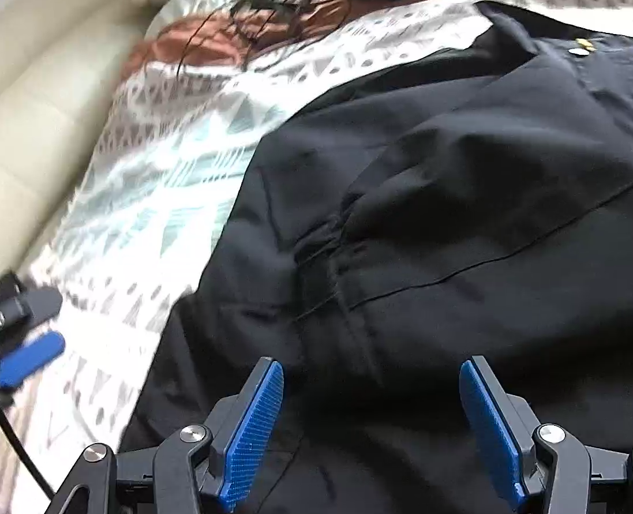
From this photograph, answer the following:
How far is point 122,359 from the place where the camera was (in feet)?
0.832

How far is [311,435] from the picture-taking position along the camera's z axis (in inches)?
6.10

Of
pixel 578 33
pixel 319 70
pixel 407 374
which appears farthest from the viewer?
pixel 319 70

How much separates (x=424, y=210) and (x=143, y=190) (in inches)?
16.53

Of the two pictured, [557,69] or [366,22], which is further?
[366,22]

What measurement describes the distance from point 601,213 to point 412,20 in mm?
380

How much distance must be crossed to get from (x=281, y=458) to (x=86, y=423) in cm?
19.9

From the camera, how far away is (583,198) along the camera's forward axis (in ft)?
0.445

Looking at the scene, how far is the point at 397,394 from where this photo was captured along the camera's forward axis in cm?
13.6

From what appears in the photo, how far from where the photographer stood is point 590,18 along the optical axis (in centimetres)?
24.3

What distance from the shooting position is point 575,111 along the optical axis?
0.541ft

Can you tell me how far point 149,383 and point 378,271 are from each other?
0.175 m

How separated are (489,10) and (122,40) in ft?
3.210

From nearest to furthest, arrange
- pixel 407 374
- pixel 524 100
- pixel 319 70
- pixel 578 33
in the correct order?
pixel 407 374 → pixel 524 100 → pixel 578 33 → pixel 319 70

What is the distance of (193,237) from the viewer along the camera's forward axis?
31.0cm

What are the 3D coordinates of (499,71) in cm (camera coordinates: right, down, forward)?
(14.8, -16.0, 24.3)

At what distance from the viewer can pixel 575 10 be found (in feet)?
0.848

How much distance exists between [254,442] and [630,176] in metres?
0.201

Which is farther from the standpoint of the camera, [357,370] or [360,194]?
[360,194]

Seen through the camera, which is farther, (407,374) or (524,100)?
(524,100)

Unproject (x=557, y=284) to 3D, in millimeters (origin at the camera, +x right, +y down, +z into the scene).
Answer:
(102, 11, 127)

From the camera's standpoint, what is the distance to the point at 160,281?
292 mm

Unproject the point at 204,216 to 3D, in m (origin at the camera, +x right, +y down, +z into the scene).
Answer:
(-0.105, -0.038, 0.322)
